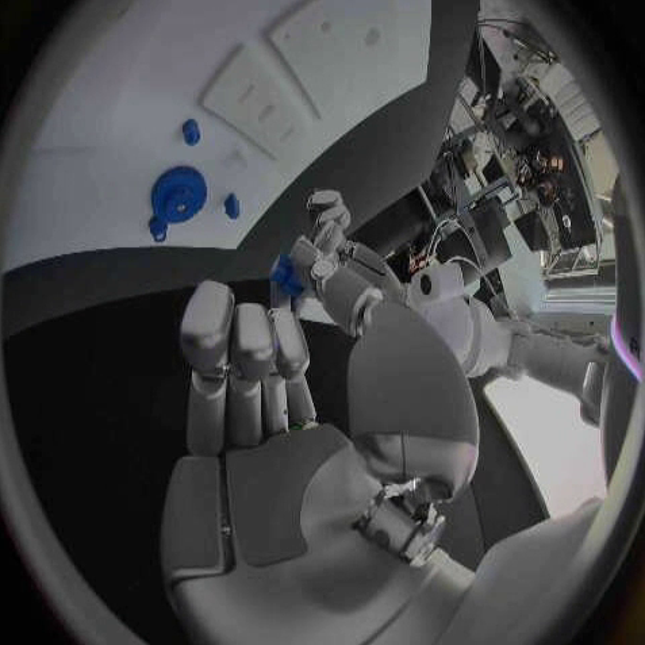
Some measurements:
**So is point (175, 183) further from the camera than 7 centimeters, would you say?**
yes

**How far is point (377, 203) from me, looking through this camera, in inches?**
20.2 inches

